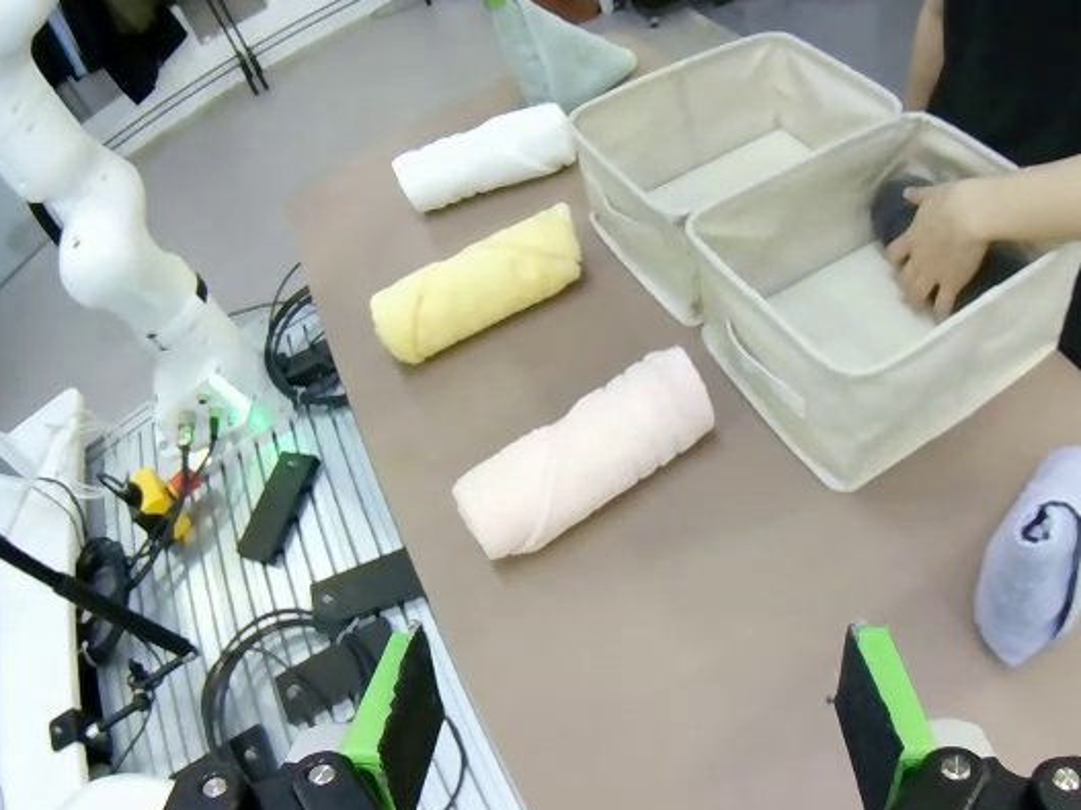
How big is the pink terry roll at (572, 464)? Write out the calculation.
Physical span ≈ 21.2 cm
Opposite edges: (472, 530), (701, 381)
Apparent span = sqrt((701 - 472)^2 + (530 - 381)^2) = 273 px
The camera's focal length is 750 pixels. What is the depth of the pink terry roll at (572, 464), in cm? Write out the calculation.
Depth = focal length * physical span / apparent span = 750 * 21.2 / 273 = 58.2 cm
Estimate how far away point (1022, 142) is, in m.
0.665
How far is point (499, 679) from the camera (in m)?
0.556
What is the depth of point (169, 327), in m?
0.816
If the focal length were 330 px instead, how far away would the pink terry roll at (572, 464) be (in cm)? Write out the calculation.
Depth = focal length * physical span / apparent span = 330 * 21.2 / 273 = 25.6 cm
